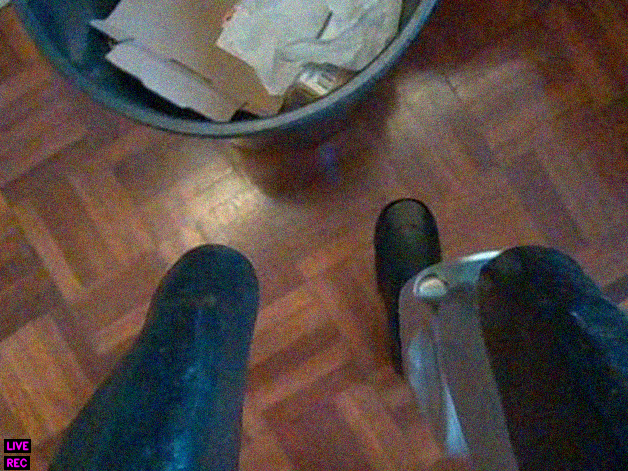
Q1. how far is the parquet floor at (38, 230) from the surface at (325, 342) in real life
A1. Roughly 34.8 centimeters.

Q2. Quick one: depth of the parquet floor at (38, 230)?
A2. Its depth is about 66.2 centimeters.

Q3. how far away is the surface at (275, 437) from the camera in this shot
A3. The surface at (275, 437) sits about 64.3 centimeters away.

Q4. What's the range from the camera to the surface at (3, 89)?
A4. The depth is 66.2 centimeters.

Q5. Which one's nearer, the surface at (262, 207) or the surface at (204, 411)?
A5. The surface at (204, 411) is nearer.

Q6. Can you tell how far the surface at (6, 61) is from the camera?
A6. 66.1 centimeters from the camera.

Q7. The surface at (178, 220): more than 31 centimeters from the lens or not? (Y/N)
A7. Y

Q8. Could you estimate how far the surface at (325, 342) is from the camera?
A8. It's about 64.0 centimeters away.

